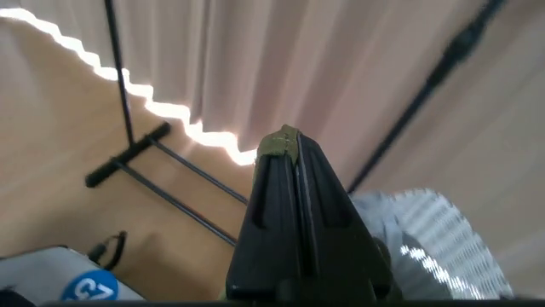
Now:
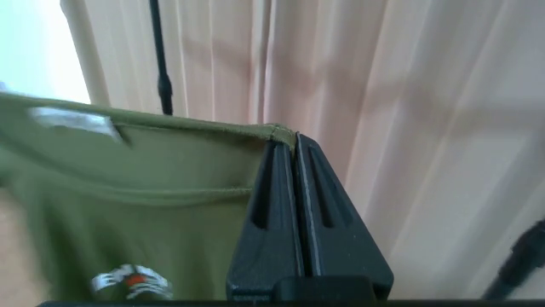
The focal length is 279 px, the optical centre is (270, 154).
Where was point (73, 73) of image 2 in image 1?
out of view
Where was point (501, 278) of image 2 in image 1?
[428, 82]
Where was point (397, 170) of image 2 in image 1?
[349, 24]
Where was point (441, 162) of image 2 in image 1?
[391, 16]
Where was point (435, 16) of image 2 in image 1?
out of view
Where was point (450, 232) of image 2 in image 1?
[384, 91]
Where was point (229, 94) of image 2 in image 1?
out of view
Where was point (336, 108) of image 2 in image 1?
out of view
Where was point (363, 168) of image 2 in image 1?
[316, 24]
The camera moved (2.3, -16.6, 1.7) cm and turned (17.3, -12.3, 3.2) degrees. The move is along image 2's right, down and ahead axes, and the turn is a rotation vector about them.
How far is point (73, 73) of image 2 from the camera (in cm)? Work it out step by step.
Match in image 1: out of view, so can't triangulate
Depth by eye: about 121.9 cm
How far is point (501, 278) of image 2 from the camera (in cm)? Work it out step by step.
Match in image 1: (428, 82)
Lens distortion: small
With the camera's turn undone = (428, 82) rotated by (-17.3, 12.3, -3.2) degrees = (508, 152)
Disparity in y = 152 - 278 = -126 px
Pixels from centre = 152 - 154 = -2 px
Depth = (focal length * move down - pixels from centre * move ahead) / disparity = (279 * (-16.6) - (-2) * 1.7) / (-126) = (-4631.4 - (-3.4)) / (-126) = -4628 / (-126) = 36.7 cm
